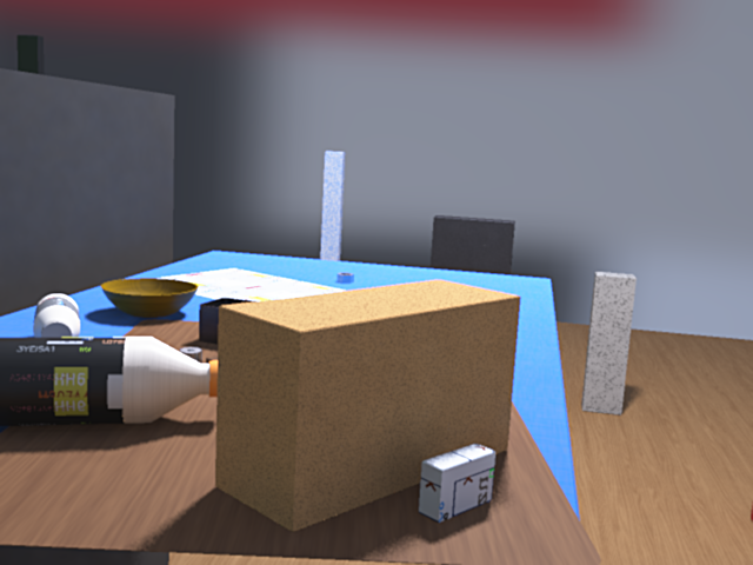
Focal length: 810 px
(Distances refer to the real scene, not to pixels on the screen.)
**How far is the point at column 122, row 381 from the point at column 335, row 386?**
213 mm.

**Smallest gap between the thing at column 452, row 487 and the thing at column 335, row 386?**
31 mm.

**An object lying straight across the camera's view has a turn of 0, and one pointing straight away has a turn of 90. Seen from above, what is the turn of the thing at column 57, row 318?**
69°.

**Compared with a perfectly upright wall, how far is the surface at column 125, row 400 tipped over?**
11°.

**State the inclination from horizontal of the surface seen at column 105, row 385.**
80°.

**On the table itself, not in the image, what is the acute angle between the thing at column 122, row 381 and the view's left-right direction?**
13°.

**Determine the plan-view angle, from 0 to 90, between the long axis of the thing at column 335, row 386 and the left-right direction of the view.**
45°.

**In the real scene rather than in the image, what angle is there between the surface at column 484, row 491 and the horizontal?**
90°.

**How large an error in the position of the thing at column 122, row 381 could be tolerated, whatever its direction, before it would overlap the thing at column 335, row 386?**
96 mm.

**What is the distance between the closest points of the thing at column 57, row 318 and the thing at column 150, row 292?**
72 mm.

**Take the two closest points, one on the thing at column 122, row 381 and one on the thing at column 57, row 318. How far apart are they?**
156 mm.

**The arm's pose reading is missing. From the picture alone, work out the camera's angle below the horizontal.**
10°.

